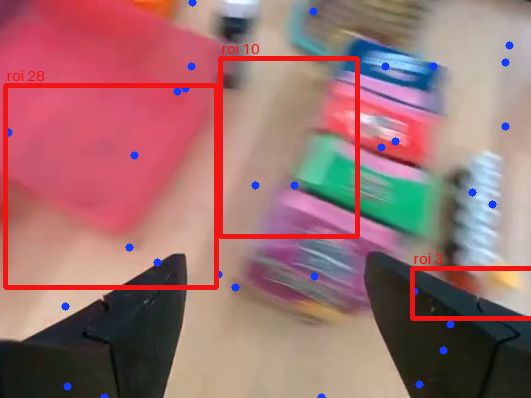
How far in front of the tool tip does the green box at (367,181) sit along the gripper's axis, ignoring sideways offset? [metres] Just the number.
0.096

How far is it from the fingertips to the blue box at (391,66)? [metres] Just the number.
0.194

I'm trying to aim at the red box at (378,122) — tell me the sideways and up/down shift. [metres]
right by 0.073, up by 0.027

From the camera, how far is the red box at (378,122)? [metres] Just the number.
0.216

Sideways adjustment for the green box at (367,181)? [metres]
right by 0.061

